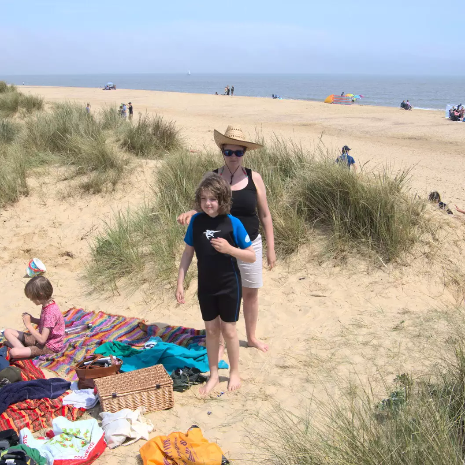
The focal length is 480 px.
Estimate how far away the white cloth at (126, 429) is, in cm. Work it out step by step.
Endpoints: (104, 436), (153, 425)
Real size ≈ 33.4 cm
Size in the image = √((153 − 104)² + (436 − 425)²) = 50 px
Depth = focal length × real size ÷ size in the image = 480 × 33.4 ÷ 50 = 320.6 cm
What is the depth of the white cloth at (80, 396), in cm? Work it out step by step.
Endpoints: (69, 387), (98, 400)
Real size ≈ 23.8 cm
Size in the image = √((98 − 69)² + (400 − 387)²) = 32 px
Depth = focal length × real size ÷ size in the image = 480 × 23.8 ÷ 32 = 357.0 cm
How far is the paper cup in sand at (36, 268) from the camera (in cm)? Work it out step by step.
Endpoints: (26, 272), (45, 265)
Real size ≈ 25.9 cm
Size in the image = √((45 − 26)² + (272 − 265)²) = 20 px
Depth = focal length × real size ÷ size in the image = 480 × 25.9 ÷ 20 = 621.6 cm
